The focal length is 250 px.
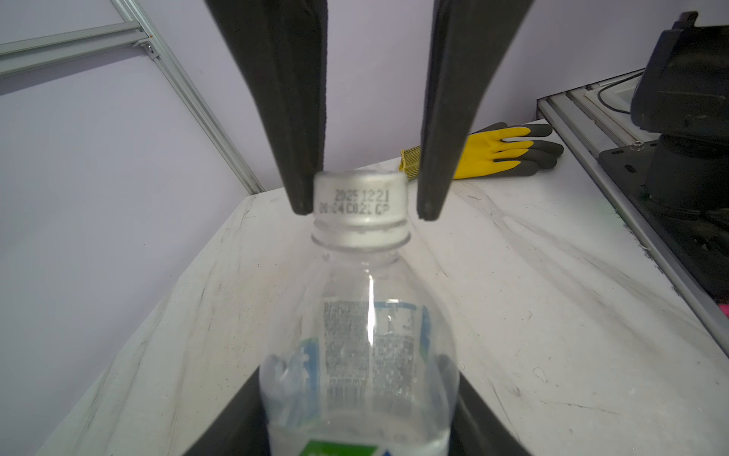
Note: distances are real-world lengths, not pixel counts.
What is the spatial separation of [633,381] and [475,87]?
0.805 feet

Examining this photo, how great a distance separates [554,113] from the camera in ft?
1.483

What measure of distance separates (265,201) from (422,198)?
0.632m

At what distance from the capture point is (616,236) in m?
0.257

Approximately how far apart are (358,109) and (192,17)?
1.237 feet

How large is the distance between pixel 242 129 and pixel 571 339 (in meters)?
0.734

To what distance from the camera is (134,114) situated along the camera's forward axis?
0.522 metres

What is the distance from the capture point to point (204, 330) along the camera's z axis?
38.6cm

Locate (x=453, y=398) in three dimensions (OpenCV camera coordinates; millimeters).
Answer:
(26, 46, 72)

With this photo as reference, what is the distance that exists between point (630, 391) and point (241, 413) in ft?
0.827

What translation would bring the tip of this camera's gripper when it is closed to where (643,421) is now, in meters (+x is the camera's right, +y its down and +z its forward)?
(0.183, 0.069, 0.070)

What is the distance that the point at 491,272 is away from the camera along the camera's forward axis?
11.03 inches

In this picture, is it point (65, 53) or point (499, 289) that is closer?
point (499, 289)

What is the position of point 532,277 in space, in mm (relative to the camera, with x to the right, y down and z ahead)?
(176, 50, 259)

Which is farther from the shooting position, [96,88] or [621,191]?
[96,88]

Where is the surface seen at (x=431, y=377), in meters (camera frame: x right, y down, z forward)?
(0.020, 0.040, 0.071)

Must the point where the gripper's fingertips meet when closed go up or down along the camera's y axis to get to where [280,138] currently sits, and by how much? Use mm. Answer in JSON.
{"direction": "up", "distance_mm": 72}

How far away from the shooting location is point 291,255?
44.0 cm

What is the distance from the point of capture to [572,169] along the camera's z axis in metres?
0.342

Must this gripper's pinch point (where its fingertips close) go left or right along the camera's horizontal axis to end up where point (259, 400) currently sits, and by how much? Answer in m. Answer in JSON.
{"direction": "left", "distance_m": 0.028}

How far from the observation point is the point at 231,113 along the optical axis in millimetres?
643

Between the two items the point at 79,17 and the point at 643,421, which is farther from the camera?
the point at 79,17

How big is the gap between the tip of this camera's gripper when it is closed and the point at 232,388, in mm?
278

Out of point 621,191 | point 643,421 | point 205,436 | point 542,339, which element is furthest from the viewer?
point 621,191

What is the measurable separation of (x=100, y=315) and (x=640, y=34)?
3.299 ft

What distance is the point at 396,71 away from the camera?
511 mm

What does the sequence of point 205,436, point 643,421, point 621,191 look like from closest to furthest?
point 205,436
point 643,421
point 621,191
